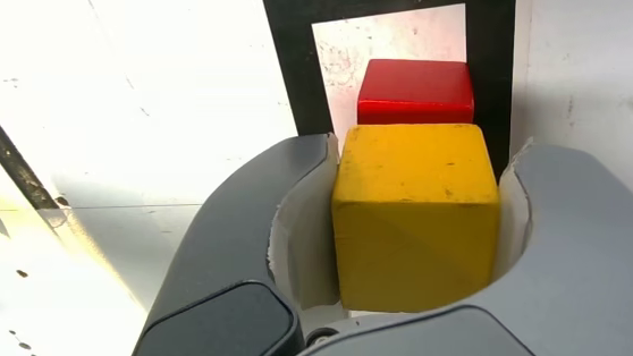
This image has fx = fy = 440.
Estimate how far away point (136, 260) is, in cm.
29.7
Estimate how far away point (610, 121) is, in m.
0.186
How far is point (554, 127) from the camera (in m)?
0.191
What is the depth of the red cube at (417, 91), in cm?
15.9
